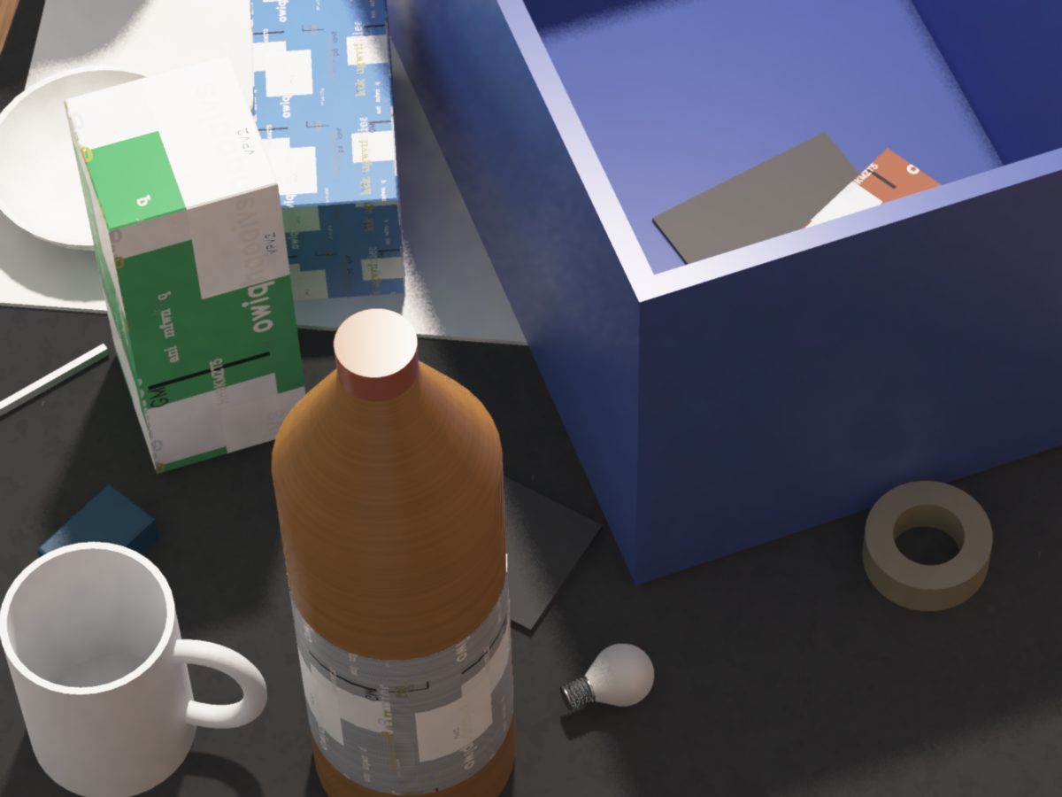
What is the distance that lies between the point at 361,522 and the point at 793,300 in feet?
0.739

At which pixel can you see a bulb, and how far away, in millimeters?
[612,678], 1514 millimeters

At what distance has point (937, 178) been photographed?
66.27 inches

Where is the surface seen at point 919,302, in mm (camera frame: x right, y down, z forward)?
(162, -40, 1457)

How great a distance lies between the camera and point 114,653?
154.8cm

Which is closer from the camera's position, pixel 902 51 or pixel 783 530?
pixel 783 530

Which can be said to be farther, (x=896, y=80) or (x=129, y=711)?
(x=896, y=80)

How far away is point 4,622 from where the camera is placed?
145.4cm

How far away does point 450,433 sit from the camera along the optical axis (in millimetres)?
1299

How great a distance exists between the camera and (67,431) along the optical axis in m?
1.619

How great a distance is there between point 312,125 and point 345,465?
361mm

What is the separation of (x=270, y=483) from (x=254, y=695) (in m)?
0.152

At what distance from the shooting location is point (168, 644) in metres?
1.450

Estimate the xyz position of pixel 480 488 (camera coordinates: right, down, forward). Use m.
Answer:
(-0.019, 0.034, 1.314)

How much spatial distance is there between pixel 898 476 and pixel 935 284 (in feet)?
0.480

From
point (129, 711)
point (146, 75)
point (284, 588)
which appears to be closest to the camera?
point (129, 711)

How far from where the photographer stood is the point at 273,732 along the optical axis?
1530 millimetres

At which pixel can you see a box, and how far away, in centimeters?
[190,259], 147.9 centimeters

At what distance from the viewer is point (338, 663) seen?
1.387 meters
